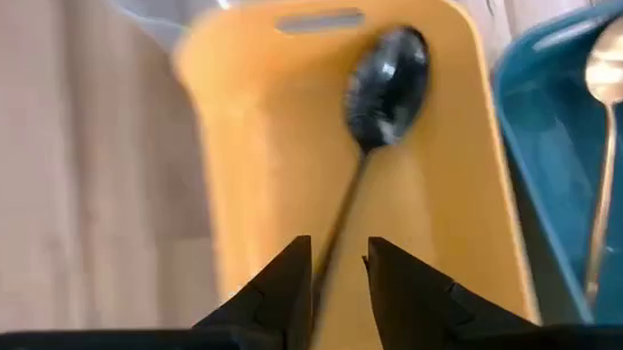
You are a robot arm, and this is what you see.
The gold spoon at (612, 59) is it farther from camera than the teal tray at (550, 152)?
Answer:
no
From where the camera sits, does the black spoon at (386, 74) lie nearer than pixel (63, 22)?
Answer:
yes
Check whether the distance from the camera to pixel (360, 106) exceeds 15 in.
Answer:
no
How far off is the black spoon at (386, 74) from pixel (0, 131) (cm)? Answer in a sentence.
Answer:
In the real scene, pixel (0, 131) and the black spoon at (386, 74) are separated by 24.1 cm, point to point.
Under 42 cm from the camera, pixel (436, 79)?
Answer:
yes
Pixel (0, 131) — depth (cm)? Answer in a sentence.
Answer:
The camera is separated from pixel (0, 131) by 23.2 cm.
